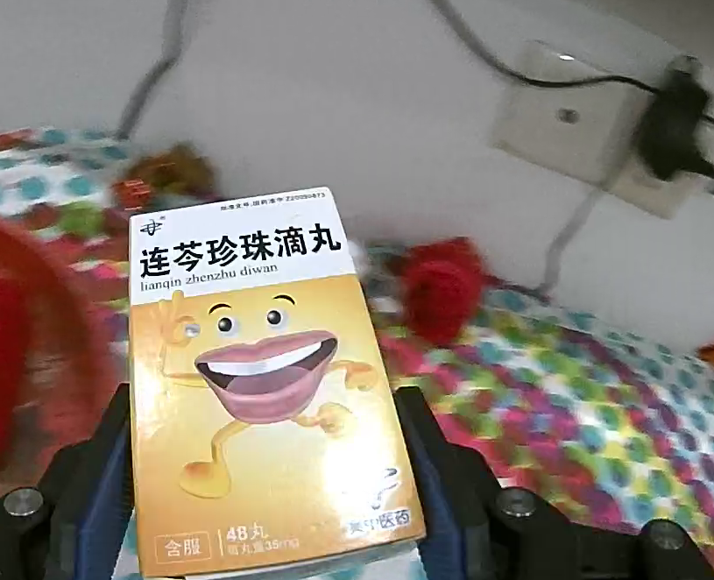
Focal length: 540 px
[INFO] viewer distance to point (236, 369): 0.101 m.
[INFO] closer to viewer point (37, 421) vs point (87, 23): Point (37, 421).
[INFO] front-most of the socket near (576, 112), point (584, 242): The socket near (576, 112).
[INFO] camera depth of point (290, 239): 0.119 m.
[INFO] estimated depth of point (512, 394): 0.360 m.
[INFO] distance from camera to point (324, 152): 0.411 m.
